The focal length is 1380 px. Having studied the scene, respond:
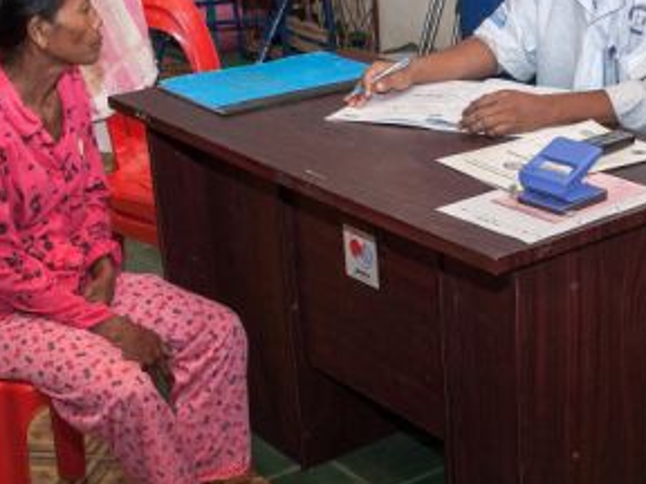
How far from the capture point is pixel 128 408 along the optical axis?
2.39m

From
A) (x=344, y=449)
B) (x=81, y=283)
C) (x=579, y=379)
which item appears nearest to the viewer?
(x=579, y=379)

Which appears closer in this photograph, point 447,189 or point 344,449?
point 447,189

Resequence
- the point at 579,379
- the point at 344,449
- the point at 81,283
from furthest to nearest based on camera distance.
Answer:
the point at 344,449 > the point at 81,283 > the point at 579,379

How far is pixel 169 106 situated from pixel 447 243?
3.48 ft

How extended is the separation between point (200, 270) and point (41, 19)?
898 mm

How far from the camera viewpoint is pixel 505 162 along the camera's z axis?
2.37m

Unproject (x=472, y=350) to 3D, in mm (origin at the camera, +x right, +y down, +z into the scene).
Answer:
(249, 181, 2293)

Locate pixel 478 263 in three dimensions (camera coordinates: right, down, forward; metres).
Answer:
(0.23, 0.03, 2.00)

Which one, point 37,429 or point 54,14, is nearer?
point 54,14

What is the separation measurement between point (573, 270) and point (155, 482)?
840mm

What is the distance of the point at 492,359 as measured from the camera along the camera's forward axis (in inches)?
88.2

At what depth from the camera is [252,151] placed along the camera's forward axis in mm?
2575

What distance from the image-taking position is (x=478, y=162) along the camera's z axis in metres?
2.38

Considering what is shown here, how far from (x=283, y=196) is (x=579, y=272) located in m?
0.82

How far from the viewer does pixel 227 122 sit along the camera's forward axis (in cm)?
279

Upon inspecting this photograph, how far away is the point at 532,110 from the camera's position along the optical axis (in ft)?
8.21

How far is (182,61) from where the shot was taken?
684 cm

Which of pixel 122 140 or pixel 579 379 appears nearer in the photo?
pixel 579 379

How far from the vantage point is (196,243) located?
10.3 feet

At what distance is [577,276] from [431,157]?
0.41 m

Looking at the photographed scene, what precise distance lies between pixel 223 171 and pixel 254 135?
0.33 meters

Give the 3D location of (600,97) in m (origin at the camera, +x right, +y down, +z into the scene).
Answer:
(0.52, -0.27, 2.57)
